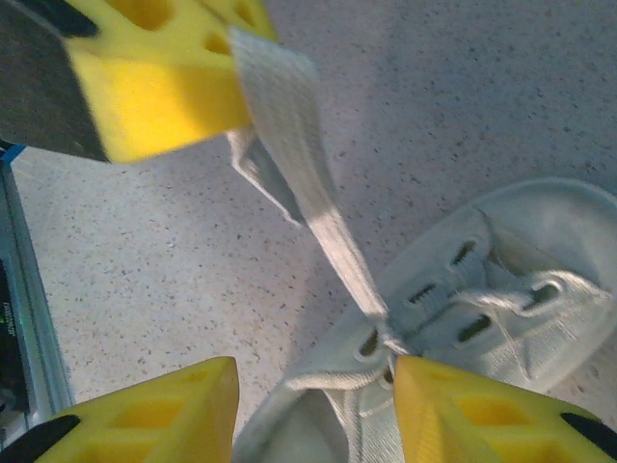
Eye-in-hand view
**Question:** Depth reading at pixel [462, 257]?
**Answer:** ~0.180 m

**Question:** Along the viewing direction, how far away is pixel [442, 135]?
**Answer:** ~0.267 m

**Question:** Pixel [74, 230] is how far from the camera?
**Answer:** ~0.399 m

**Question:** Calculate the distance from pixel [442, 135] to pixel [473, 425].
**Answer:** ~0.240 m

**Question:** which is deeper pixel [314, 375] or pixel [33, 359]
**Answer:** pixel [33, 359]

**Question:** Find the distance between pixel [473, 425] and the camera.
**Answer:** ~0.060 m

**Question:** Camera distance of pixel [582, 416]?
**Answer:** ~0.062 m

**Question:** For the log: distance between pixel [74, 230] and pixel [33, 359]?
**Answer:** ~0.132 m

